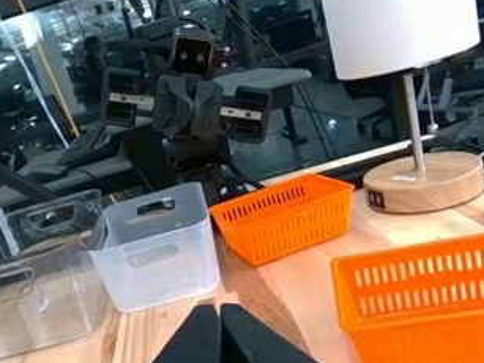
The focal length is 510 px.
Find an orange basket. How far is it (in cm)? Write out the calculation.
Location: (290, 215)
Opposite edges: (225, 239), (350, 195)
Apparent size = sqrt((350 - 225)^2 + (239 - 195)^2) = 133 px
Physical size ≈ 15.5 cm
Distance from the camera = focal length * physical size / apparent size = 510 * 15.5 / 133 = 59.4 cm
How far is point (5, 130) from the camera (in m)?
3.870
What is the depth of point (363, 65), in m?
0.582
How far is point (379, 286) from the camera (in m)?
0.425
